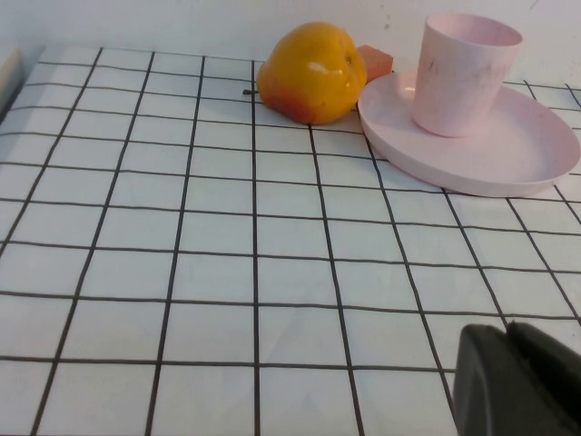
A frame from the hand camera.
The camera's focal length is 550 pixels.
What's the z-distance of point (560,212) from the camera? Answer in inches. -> 17.0 in
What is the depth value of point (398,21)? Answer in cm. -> 56.7 cm
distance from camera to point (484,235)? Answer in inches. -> 15.7 in
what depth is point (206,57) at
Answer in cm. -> 56.5 cm
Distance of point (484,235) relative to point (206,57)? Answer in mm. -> 331 mm
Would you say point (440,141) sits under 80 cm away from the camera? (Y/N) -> Y
